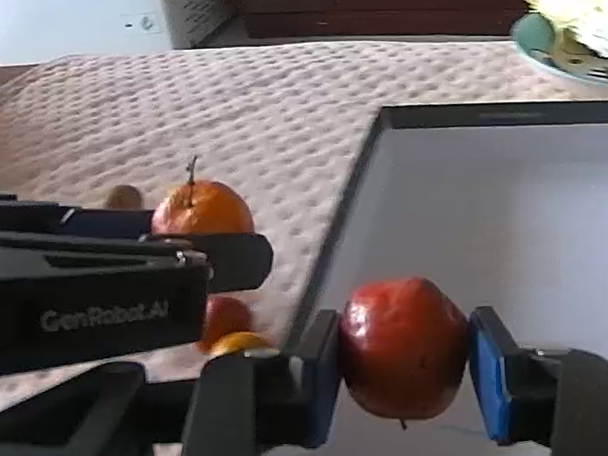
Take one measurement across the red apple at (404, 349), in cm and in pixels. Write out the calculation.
True size ≈ 3.0 cm
Edges: (404, 277), (404, 425)
Size in pixels = 425 − 277 = 148 px
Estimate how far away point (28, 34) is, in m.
1.940
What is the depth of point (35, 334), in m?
0.108
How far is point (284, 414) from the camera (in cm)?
8.7
